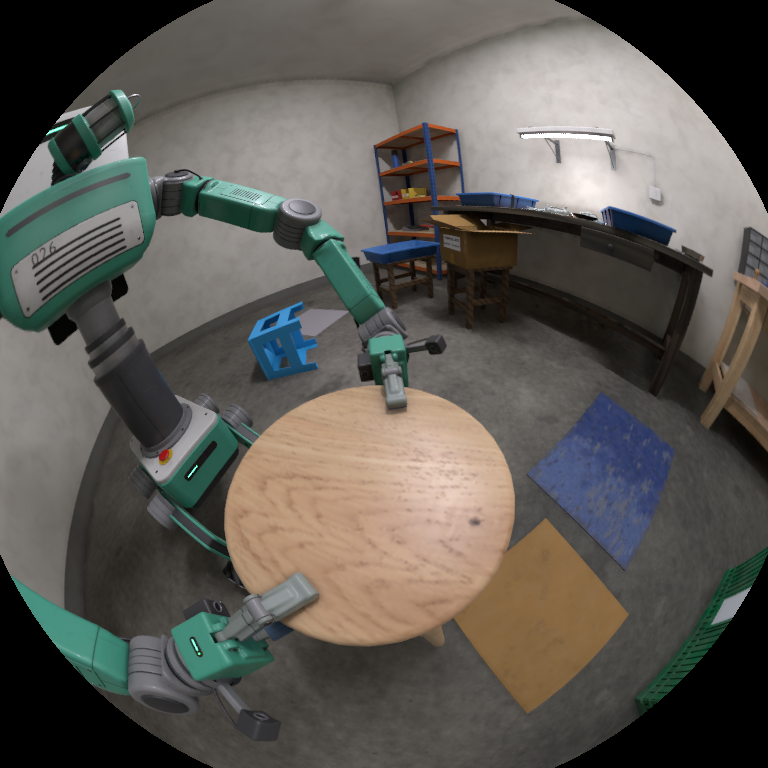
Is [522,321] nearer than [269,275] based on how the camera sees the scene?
Yes

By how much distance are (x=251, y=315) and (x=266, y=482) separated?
2.577 meters

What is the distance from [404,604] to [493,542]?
8.2cm

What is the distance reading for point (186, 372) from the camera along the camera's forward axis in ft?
5.224

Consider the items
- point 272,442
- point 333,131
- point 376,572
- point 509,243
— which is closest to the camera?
point 376,572

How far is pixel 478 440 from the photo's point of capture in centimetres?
23.8

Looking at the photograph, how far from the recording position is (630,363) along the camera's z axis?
101.5 cm

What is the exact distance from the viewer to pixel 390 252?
1.534 meters

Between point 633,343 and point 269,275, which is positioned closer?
point 633,343

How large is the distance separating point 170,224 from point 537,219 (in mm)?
3210

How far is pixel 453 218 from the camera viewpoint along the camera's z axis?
4.491 ft

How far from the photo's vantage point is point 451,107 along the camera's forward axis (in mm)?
1318

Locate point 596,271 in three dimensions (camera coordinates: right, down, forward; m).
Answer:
(1.572, -0.832, 1.273)

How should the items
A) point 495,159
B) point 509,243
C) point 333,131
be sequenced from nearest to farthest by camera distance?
point 509,243
point 495,159
point 333,131

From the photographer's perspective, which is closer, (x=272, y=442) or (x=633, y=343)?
(x=272, y=442)

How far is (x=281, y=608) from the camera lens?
117 mm

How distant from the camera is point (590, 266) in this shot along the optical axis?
4.260 ft

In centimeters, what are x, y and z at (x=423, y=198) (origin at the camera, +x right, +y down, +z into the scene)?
(36.9, -173.2, 190.5)

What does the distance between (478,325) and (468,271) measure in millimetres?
392

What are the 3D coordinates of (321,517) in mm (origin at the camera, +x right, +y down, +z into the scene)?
(-55, 117, 196)

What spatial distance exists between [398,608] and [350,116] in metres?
3.488

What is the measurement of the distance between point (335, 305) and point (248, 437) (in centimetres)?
170.2

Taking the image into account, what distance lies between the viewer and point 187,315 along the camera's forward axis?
1.981 m
